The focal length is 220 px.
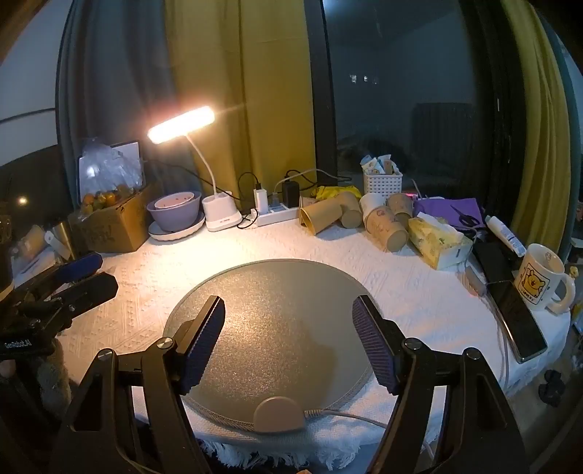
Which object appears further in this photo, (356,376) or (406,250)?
(406,250)

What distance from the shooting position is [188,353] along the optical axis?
6.9cm

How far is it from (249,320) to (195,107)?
0.51 m

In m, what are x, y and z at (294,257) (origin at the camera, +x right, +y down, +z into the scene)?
(0.012, 0.037, 0.439)

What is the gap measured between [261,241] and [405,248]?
31.5 cm

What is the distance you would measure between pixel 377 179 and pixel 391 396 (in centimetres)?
48.0

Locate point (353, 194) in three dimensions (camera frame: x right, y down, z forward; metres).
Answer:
(0.165, -0.111, 0.546)

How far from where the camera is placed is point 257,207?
591 mm

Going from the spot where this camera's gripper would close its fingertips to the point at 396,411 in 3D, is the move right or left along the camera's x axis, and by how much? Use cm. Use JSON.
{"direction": "right", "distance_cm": 3.0}

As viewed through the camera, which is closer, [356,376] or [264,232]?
[356,376]

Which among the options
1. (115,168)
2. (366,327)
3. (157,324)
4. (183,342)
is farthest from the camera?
(115,168)

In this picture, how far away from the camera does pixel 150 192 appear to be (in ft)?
1.88

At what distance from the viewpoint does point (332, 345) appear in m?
0.25

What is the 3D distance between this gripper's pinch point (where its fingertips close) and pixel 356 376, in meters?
0.16

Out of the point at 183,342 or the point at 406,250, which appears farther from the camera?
the point at 406,250

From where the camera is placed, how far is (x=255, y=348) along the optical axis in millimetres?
254

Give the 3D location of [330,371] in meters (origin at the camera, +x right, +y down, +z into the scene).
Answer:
(0.047, 0.149, 0.215)

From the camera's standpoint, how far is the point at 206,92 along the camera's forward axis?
17.55 inches

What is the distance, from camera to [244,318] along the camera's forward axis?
0.30 metres

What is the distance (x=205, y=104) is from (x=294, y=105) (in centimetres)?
22.8

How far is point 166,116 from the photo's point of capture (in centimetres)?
48.8

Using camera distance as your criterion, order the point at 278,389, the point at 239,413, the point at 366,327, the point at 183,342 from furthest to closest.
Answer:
the point at 278,389 > the point at 239,413 > the point at 366,327 > the point at 183,342

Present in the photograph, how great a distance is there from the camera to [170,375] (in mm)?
58

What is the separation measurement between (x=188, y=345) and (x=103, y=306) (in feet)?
1.34

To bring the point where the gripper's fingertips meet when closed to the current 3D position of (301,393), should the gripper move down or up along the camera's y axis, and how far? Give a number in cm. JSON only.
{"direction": "down", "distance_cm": 12.7}

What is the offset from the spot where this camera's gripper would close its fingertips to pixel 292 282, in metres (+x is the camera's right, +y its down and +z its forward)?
(0.005, 0.036, 0.238)

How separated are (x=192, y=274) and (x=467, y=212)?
667mm
